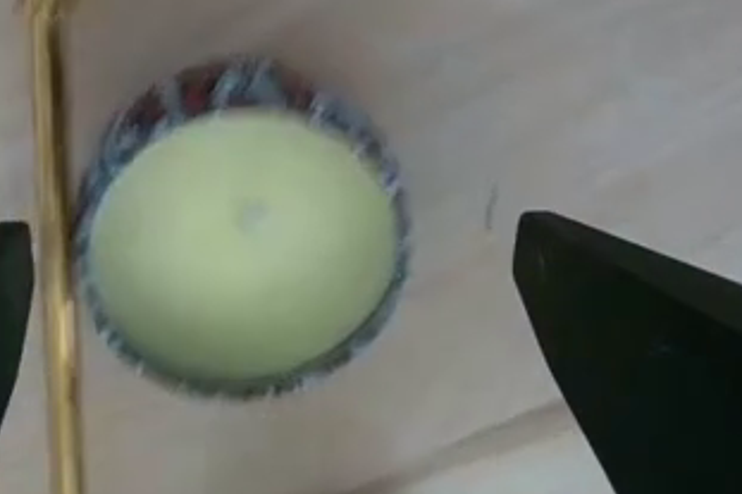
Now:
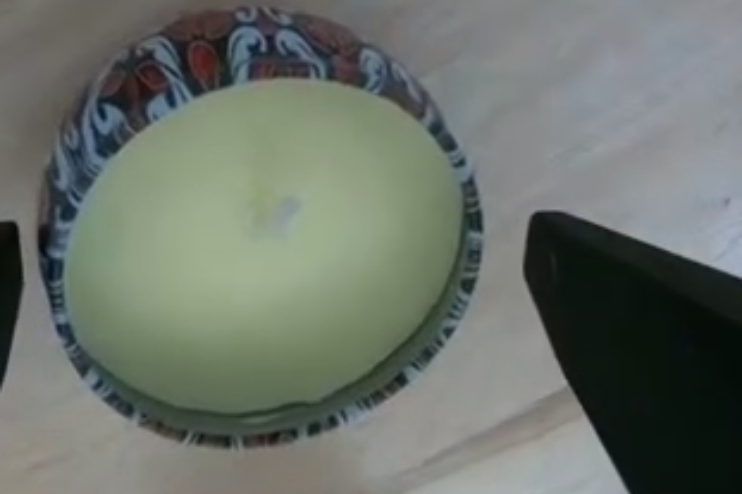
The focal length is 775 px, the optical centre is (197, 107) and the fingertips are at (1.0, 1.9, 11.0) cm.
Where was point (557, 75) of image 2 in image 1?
[561, 116]
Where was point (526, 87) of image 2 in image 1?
[534, 125]
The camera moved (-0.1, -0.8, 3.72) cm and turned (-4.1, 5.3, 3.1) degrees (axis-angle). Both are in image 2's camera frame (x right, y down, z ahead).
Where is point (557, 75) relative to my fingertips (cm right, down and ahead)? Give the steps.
Same point in image 1: (561, 116)
Lens distortion: small
Without the rotation = (561, 116) rotated by (4.1, -5.3, -3.1) degrees = (476, 44)
Disparity in x = 476 − 557 = -81 px
Pixels from centre = 476 − 197 = 279 px
Depth = (focal length × move right − pixels from centre × move ahead) ÷ disparity = (775 × (-0.1) − 279 × 3.72) ÷ (-81) = (-77.5 − 1037.88) ÷ (-81) = -1115.38 ÷ (-81) = 13.8 cm
Right of the camera = (x − centre x) × depth ÷ focal length = (557 − 197) × 13.8 ÷ 775 = 6.4 cm
Down from the camera = (y − centre y) × depth ÷ focal length = (75 − 107) × 13.8 ÷ 775 = -0.6 cm
From the fingertips = (right, down, depth) − fingertips = (6.4, -0.6, 13.8) − (1.0, 1.9, 11.0) = (5.4, -2.5, 2.8) cm
Between the fingers? no
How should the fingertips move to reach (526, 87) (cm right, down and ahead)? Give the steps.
Same point in image 1: (534, 125)
Lens distortion: small
Without the rotation = (534, 125) rotated by (4.1, -5.3, -3.1) degrees = (451, 54)
Disparity in x = 451 − 526 = -75 px
Pixels from centre = 451 − 197 = 254 px
Depth = (focal length × move right − pixels from centre × move ahead) ÷ disparity = (775 × (-0.1) − 254 × 3.72) ÷ (-75) = (-77.5 − 944.88) ÷ (-75) = -1022.38 ÷ (-75) = 13.6 cm
Right of the camera = (x − centre x) × depth ÷ focal length = (526 − 197) × 13.6 ÷ 775 = 5.8 cm
Down from the camera = (y − centre y) × depth ÷ focal length = (87 − 107) × 13.6 ÷ 775 = -0.4 cm
From the fingertips = (right, down, depth) − fingertips = (5.8, -0.4, 13.6) − (1.0, 1.9, 11.0) = (4.8, -2.3, 2.6) cm
Between the fingers? no
